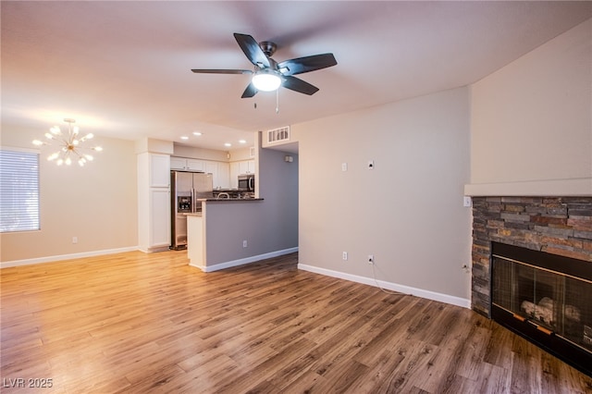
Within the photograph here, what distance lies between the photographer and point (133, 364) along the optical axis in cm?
200

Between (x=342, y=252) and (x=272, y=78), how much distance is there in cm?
277

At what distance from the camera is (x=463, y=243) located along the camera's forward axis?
2.99 metres

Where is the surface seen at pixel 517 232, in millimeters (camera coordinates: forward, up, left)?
(2447, -330, -2052)

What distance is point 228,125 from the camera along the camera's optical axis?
4648 millimetres

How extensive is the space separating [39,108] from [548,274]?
20.7 feet

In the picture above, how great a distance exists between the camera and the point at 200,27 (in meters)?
1.93

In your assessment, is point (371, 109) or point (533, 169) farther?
point (371, 109)

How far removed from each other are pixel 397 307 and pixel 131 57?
3.67m

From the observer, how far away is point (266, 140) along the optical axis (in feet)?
16.7

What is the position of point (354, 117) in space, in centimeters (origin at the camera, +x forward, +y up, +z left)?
(385, 115, -86)

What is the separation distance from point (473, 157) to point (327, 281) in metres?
2.46

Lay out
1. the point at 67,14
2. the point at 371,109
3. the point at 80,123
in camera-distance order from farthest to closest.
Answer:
the point at 80,123, the point at 371,109, the point at 67,14

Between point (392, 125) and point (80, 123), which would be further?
point (80, 123)

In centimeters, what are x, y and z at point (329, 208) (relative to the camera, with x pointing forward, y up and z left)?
(417, -18, -53)

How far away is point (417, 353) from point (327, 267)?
216cm

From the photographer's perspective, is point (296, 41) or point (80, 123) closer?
point (296, 41)

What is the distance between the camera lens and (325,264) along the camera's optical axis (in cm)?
426

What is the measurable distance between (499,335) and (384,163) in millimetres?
2180

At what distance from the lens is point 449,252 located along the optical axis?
308 cm

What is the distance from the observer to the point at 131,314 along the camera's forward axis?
112 inches

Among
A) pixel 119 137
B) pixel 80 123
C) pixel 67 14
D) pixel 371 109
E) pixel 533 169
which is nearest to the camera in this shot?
pixel 67 14

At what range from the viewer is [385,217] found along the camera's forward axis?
3.57 metres
